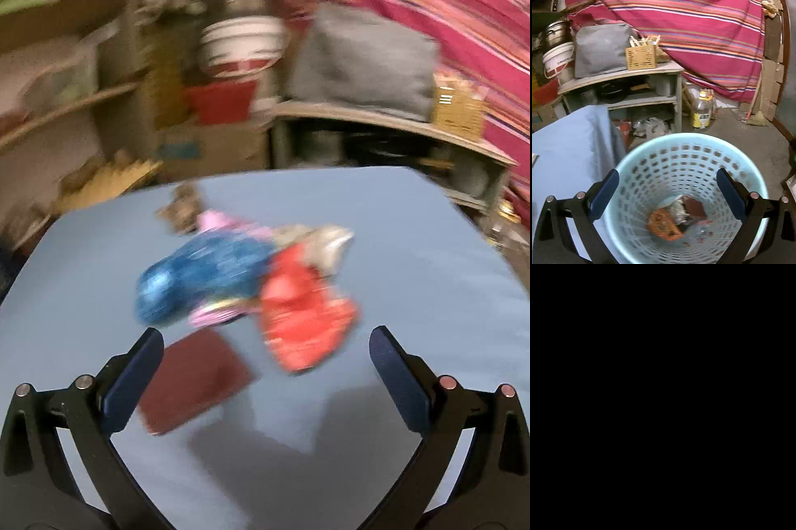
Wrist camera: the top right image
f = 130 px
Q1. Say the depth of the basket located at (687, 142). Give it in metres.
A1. 0.253 metres

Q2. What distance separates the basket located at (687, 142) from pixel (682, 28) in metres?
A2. 0.918 metres

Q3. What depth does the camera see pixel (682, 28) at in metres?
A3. 0.690 metres

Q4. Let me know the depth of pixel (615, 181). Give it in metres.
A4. 0.098 metres

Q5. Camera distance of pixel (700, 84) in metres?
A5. 1.058 metres

